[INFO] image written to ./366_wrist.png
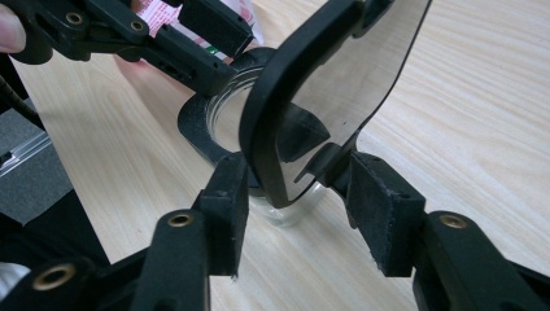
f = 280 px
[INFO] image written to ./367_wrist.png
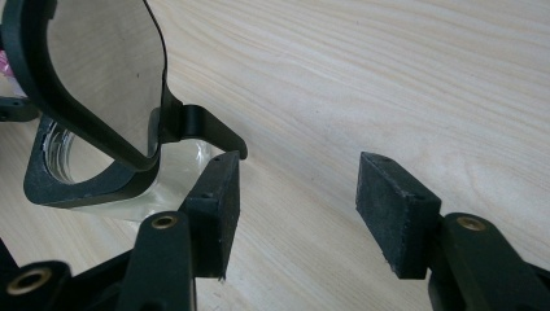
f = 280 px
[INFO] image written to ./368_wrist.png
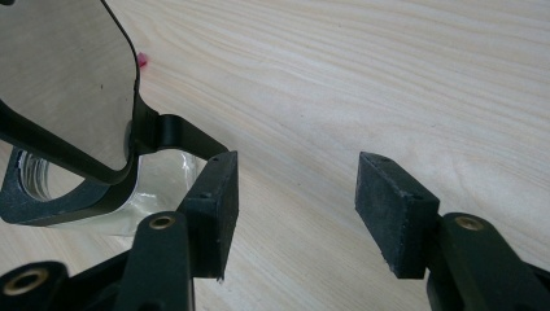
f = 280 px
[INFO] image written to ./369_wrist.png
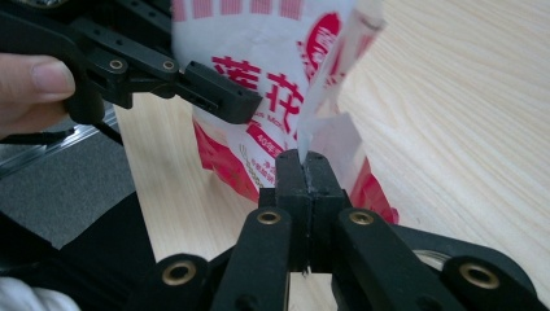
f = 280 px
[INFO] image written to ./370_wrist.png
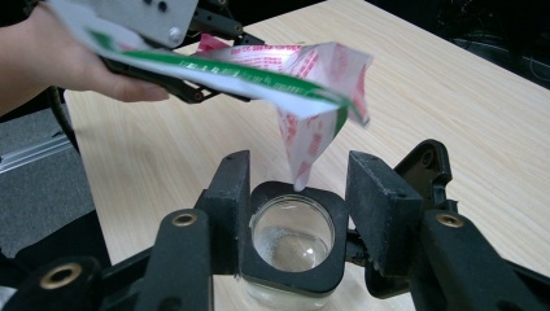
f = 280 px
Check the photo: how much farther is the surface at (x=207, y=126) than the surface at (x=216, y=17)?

16.7 cm

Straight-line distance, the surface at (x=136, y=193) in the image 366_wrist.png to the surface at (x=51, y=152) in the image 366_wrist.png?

116.3 cm

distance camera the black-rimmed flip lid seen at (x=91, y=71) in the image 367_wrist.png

7.8 cm

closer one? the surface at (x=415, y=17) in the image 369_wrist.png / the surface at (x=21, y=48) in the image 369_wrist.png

The surface at (x=21, y=48) in the image 369_wrist.png

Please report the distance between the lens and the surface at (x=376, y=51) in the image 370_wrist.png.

48.2 cm

